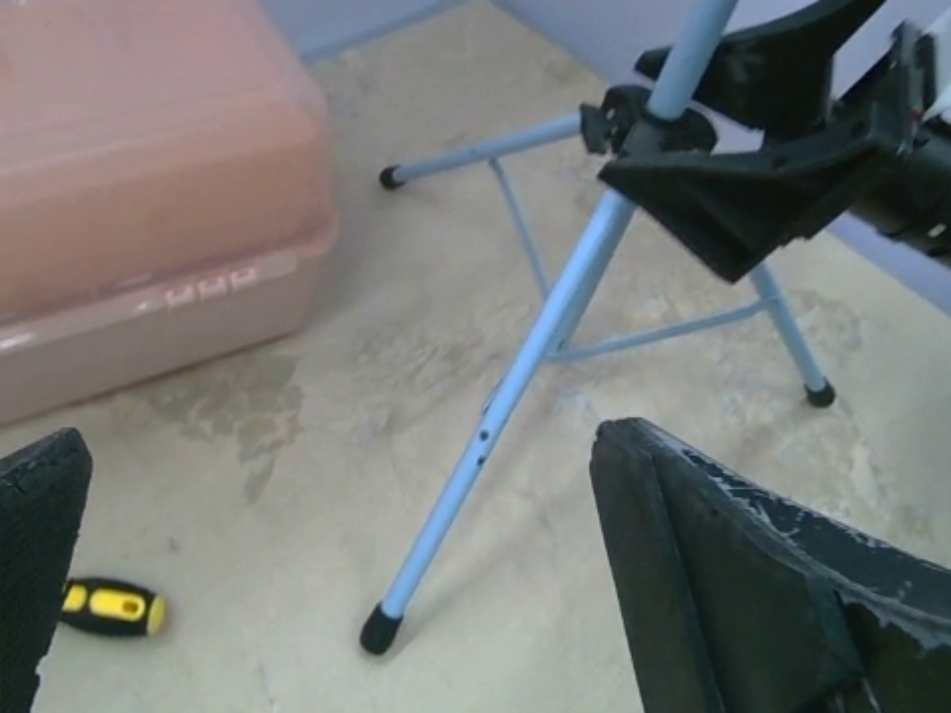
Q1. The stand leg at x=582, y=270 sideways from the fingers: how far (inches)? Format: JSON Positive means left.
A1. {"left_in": -4.1}

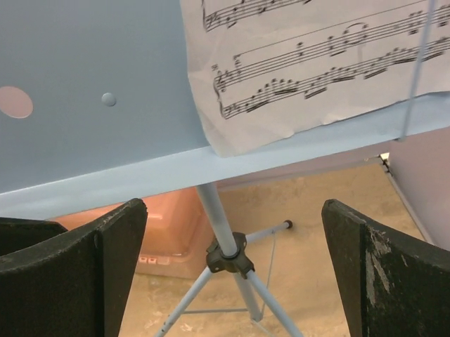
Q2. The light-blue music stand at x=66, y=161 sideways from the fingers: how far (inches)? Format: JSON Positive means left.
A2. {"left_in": 4.6}

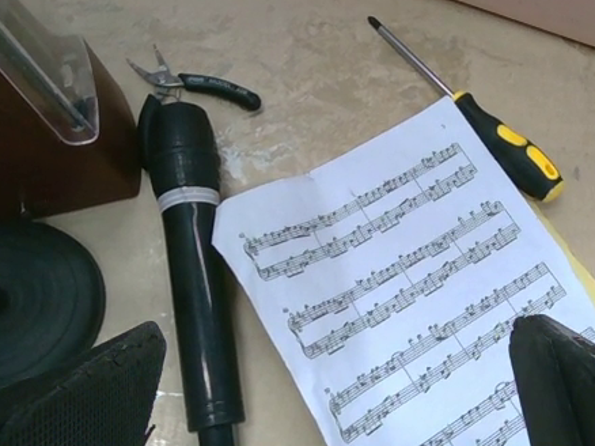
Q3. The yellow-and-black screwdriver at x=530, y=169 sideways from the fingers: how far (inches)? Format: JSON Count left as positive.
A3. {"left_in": -4.4}

